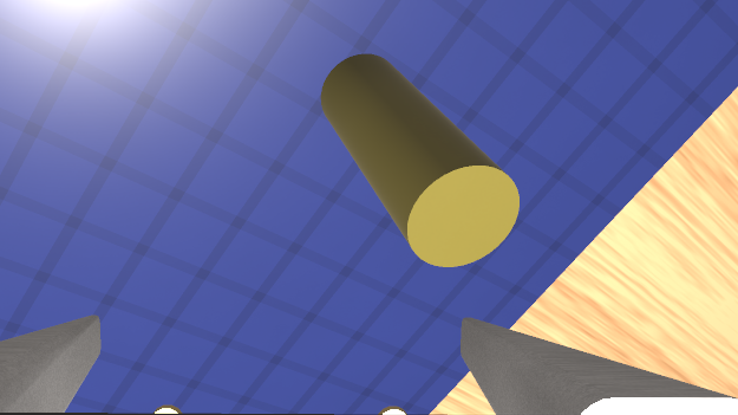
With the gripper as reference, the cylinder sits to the right.
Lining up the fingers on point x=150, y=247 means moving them 2 inches to the left and 0 inches up.
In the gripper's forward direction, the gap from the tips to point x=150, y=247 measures 4 inches.
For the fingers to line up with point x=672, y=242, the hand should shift 8 inches to the right.
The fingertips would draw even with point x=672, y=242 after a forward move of 6 inches.
